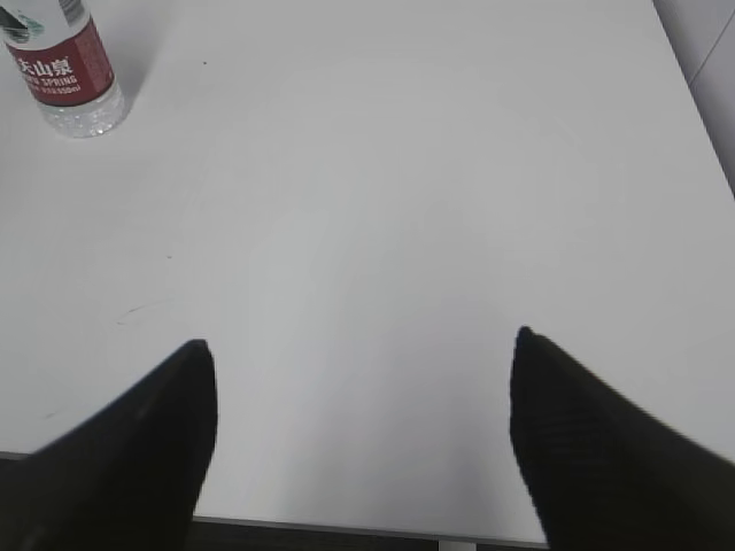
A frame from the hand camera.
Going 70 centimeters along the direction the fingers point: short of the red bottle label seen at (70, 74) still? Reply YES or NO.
NO
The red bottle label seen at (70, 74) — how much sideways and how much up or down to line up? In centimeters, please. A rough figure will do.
Left: 20 centimeters, up: 2 centimeters
